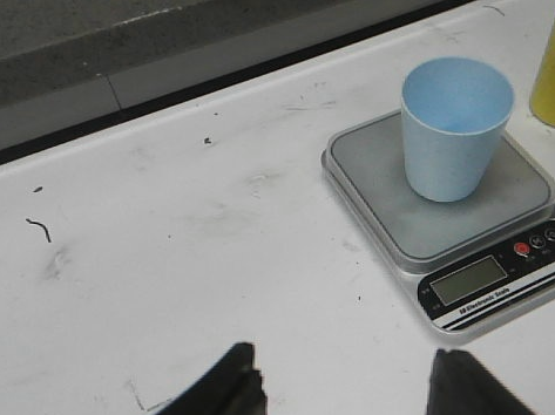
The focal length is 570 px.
**Question:** will need to grip the blue cup, how wide is it
I need it in meters. A rough figure will do.
**Answer:** 0.06m

**Question:** How long is the blue cup in reality, in meters? A rough figure will do.
**Answer:** 0.10m

**Question:** Work out how far the scale is from the camera's viewpoint. I need it in meters. A rough figure will do.
**Answer:** 0.42m

